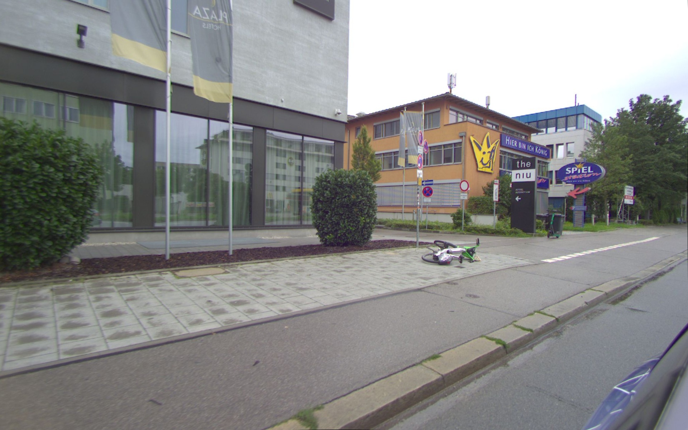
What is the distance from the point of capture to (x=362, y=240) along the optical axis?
410 inches

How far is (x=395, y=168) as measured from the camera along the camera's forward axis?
3336 centimetres

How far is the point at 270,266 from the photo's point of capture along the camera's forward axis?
6955 millimetres

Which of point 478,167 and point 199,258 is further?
point 478,167

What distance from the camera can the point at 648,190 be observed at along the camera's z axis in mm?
35360

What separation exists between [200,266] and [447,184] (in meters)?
25.5

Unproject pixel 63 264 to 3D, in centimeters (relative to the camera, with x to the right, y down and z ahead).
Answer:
(-470, 89, 607)

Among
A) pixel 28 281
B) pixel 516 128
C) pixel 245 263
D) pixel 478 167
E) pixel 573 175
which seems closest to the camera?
pixel 28 281

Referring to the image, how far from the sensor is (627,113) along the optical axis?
37507mm

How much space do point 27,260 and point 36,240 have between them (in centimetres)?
45

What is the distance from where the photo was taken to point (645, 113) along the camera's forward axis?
128 feet

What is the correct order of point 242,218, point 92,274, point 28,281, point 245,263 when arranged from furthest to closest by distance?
point 242,218 > point 245,263 > point 92,274 > point 28,281

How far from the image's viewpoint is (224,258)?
7.15 meters

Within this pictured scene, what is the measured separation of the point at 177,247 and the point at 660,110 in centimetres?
4991

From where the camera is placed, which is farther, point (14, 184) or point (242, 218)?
point (242, 218)

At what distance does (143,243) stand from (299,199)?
247 inches

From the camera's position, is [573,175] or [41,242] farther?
[573,175]

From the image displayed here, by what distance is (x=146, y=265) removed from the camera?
638cm

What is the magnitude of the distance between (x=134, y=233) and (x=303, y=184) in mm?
6397

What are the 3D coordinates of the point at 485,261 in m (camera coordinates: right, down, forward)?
(3.52, 1.17, 8.56)

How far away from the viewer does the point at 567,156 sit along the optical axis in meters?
48.3

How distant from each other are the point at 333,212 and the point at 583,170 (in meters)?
21.8

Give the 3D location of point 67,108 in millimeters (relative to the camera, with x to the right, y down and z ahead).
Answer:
(-7449, -2686, 9728)
